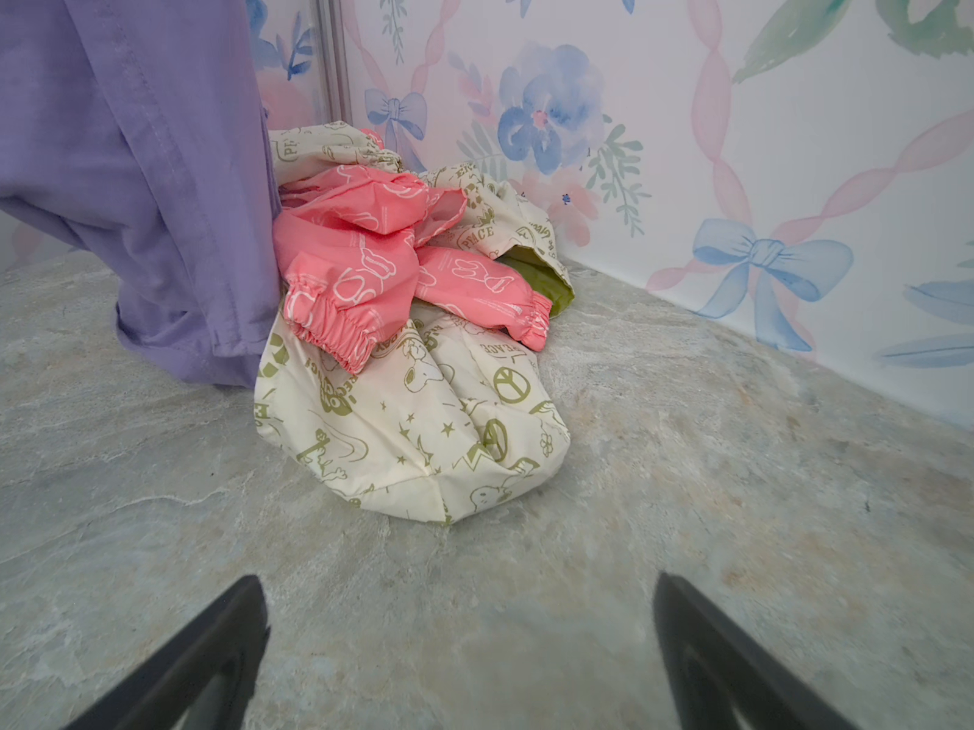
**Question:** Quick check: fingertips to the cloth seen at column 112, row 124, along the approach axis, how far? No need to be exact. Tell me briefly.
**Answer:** 8 in ahead.

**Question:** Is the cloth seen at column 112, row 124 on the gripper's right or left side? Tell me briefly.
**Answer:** Confirmed: left.

